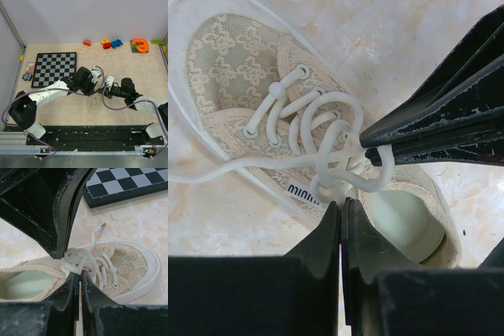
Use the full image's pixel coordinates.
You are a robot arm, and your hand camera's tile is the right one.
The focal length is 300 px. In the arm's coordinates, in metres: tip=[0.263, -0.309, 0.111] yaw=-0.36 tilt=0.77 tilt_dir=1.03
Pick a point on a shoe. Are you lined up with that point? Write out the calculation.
Shoe: pixel (234, 70)
Where the gripper would land, going straight down: (326, 178)
Gap right in the picture ≈ -0.061 m
Gap up in the picture ≈ 0.074 m
Picture right, in the arm's axes = (cos(yaw), sin(yaw)) = (cos(-0.36), sin(-0.36)) = (0.936, -0.352)
Picture up, in the arm's axes = (-sin(yaw), cos(yaw)) = (0.352, 0.936)
Move = gap right × picture right + gap up × picture up = -0.061 × (0.936, -0.352) + 0.074 × (0.352, 0.936) = (-0.031, 0.091) m
Goal = tip + move = (0.263, -0.309) + (-0.031, 0.091) = (0.232, -0.218) m
Length of the move = √((-0.031)² + 0.091²) = 0.096 m
Lined up (within 0.02 m)? 0.096 ≥ 0.02, so no
